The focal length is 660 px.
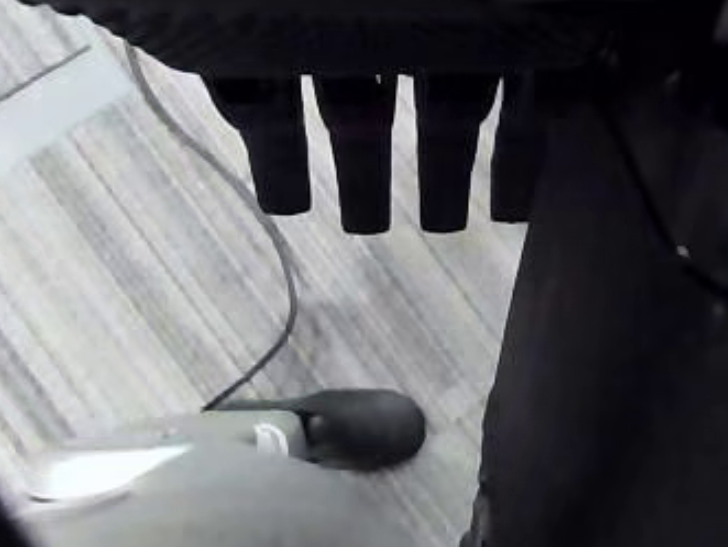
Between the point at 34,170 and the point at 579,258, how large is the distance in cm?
67.1

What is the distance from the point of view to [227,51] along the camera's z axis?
0.254 ft

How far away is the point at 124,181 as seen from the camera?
0.65 metres

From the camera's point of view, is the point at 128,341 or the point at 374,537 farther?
the point at 128,341

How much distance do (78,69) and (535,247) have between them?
0.70 m

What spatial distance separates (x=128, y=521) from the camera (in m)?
0.08

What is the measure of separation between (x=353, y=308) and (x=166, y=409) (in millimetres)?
187

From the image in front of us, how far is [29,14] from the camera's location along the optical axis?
75.0cm

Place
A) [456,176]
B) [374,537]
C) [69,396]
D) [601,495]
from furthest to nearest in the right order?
[69,396] → [456,176] → [374,537] → [601,495]

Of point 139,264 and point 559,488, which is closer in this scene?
point 559,488

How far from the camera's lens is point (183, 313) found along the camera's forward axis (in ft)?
2.08

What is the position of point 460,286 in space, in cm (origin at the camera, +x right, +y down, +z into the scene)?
(9.3, 1.2, 63.6)

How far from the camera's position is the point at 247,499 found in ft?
0.30

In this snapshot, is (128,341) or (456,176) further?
(128,341)

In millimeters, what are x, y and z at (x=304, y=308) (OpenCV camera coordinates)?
(-53, 32, 633)

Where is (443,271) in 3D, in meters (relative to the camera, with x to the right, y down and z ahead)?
(0.076, -0.003, 0.637)

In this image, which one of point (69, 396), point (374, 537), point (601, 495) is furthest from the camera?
point (69, 396)

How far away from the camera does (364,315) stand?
0.63 m

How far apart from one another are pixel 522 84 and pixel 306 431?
51.1cm

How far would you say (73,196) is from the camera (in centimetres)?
64.6

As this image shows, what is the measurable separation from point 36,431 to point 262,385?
195mm

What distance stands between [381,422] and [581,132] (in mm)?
558

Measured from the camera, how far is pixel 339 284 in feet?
2.08
